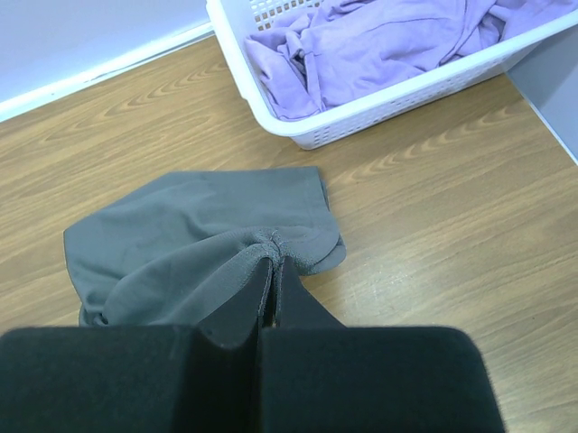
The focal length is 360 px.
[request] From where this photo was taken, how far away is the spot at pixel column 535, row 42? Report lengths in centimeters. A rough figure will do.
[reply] 33 centimeters
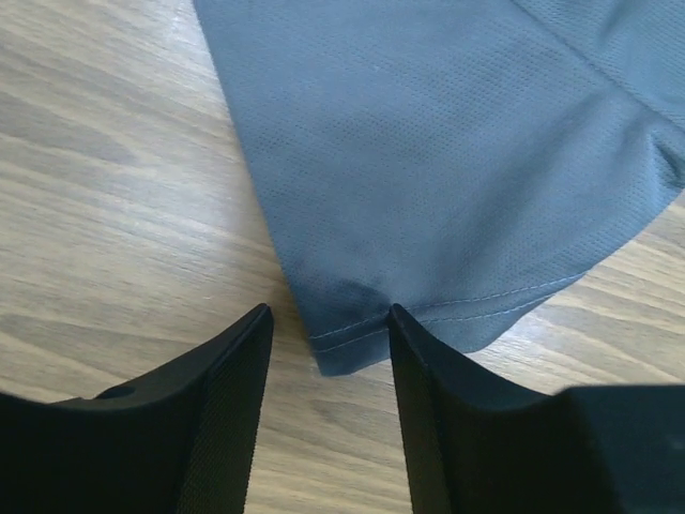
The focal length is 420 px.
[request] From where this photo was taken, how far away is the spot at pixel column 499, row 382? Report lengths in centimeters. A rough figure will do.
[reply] 8 centimeters
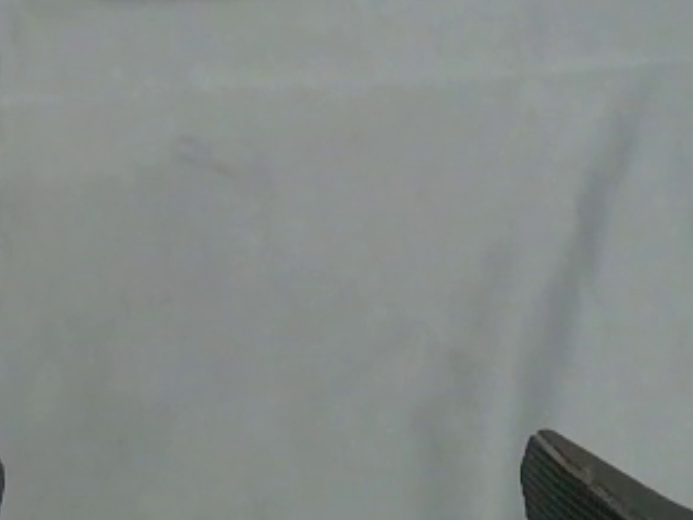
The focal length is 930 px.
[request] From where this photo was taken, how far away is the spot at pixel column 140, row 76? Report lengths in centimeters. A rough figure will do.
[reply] 33 centimeters
